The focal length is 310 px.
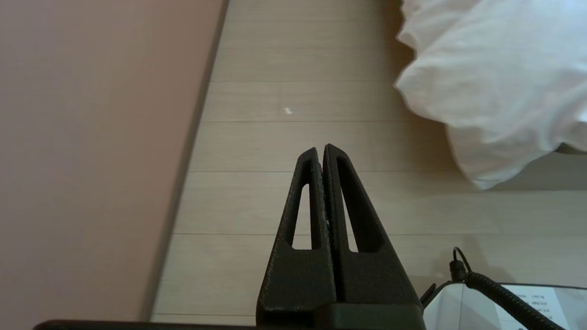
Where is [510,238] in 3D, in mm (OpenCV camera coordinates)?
(565, 193, 786)

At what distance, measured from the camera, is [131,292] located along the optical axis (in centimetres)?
62.6

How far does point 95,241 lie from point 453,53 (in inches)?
26.88

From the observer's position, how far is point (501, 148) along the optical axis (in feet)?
1.62

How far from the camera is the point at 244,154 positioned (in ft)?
3.13

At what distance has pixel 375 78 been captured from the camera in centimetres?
113.6

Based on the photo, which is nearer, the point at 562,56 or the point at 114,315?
the point at 562,56

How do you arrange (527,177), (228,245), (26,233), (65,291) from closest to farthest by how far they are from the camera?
(26,233)
(65,291)
(228,245)
(527,177)

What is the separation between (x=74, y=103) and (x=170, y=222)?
42.0cm

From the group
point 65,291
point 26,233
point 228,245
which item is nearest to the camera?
point 26,233

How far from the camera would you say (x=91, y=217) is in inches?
20.07

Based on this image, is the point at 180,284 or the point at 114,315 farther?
the point at 180,284

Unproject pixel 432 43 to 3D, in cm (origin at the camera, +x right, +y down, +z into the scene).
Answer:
(26.3, -23.0, 57.9)

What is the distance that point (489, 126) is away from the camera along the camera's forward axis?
0.48 metres

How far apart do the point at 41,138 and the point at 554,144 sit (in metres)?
0.71

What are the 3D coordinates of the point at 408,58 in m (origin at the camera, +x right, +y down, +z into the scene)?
(0.451, -0.416, 1.199)

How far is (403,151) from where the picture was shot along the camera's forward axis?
94.8 cm

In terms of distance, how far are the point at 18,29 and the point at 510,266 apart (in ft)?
3.42

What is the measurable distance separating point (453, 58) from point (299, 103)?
614mm

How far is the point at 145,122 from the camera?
690mm

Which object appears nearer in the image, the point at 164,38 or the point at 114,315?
the point at 114,315

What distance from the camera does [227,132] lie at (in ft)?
3.30

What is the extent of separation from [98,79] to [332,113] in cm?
69.4
